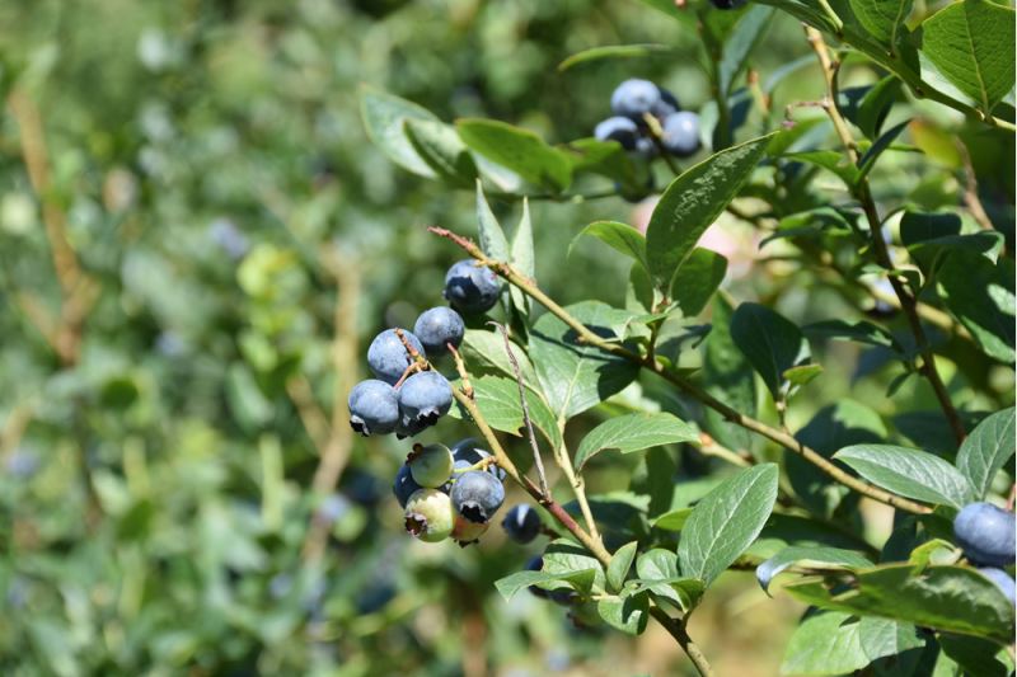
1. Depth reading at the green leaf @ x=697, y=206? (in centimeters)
37.0
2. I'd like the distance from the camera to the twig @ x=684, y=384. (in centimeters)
40.0
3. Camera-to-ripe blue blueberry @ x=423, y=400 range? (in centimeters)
34.8
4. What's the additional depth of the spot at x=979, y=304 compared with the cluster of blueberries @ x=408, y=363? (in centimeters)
5.9
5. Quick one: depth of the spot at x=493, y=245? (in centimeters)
38.8
